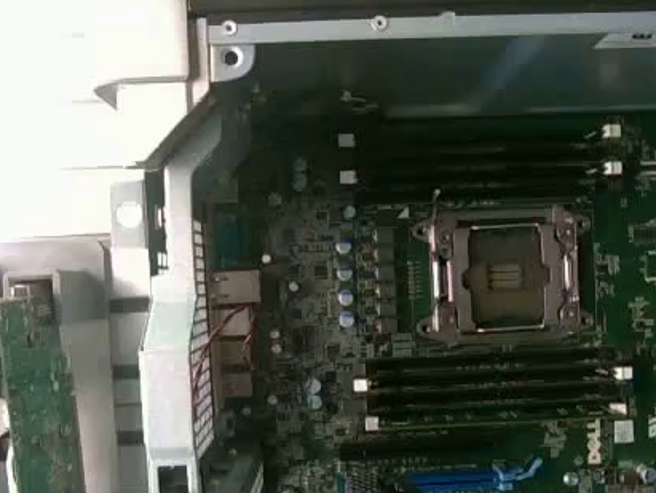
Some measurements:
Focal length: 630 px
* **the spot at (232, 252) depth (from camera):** 35.1 centimeters
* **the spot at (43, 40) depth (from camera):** 38.8 centimeters
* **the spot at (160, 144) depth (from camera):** 21.7 centimeters
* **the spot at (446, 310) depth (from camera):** 35.4 centimeters
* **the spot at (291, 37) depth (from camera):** 21.7 centimeters
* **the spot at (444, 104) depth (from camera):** 34.7 centimeters
